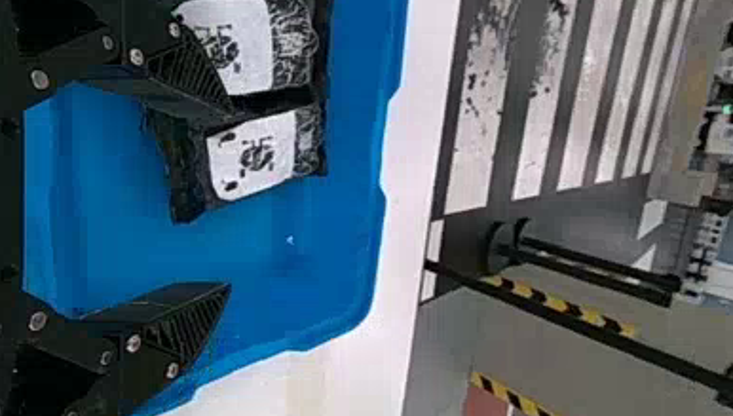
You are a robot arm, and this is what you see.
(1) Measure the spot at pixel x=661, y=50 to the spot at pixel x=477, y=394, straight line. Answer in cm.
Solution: Around 409.2 cm
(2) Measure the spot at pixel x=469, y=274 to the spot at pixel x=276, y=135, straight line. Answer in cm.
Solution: Around 219.9 cm
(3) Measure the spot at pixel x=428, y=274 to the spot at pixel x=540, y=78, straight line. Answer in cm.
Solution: Around 135.0 cm
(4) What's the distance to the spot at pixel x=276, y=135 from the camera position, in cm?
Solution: Around 28.1 cm
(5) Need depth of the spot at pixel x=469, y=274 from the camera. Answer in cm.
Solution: Around 233.8 cm
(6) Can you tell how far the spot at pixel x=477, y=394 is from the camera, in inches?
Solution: Around 111.0 in
